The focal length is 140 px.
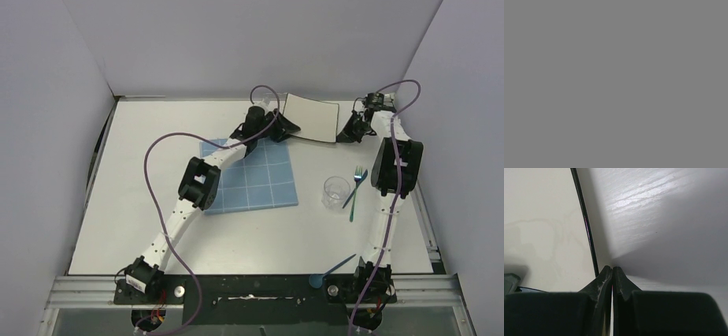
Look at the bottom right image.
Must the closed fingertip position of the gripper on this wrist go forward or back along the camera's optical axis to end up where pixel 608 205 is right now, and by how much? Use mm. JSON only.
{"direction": "back", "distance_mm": 30}

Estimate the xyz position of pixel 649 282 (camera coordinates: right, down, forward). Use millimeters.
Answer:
(35, 32, 139)

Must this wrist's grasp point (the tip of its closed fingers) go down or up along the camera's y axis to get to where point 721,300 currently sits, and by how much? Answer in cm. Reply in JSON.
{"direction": "down", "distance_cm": 2.1}

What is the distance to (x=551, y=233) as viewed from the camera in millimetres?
152

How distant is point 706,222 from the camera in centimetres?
9.2

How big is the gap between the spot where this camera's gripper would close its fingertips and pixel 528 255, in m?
0.13

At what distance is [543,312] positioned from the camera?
3.1 centimetres

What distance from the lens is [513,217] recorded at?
0.552ft

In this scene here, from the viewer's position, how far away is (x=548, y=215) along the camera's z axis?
0.467 ft

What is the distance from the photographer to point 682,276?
0.12 metres

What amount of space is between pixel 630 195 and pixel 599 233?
50mm

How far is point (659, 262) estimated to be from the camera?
4.87 inches

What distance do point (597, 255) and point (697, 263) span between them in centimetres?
9.7

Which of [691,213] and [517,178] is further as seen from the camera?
[517,178]

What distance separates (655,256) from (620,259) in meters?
0.04

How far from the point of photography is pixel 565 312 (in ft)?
0.10

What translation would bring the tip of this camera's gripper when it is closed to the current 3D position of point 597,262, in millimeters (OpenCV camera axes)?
(-18, -6, 8)

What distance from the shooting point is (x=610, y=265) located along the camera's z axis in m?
0.15

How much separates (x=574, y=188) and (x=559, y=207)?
2.7 cm

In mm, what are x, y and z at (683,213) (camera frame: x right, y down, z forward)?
(48, -26, 96)

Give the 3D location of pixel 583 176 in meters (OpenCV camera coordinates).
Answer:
(-0.027, -0.063, 0.116)

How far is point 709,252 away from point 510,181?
7.92 inches

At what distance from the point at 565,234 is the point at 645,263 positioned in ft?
0.29

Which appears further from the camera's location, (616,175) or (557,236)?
(557,236)

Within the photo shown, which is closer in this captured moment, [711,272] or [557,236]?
[711,272]

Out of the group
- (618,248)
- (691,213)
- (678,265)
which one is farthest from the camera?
(618,248)

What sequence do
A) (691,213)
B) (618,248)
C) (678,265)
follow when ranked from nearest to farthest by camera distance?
(691,213)
(678,265)
(618,248)
